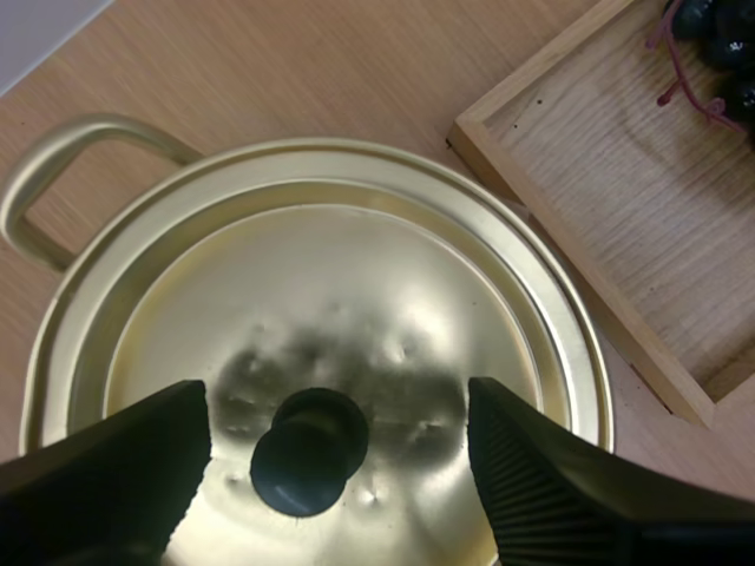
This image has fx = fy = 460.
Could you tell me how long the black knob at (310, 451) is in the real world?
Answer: 3.3 cm.
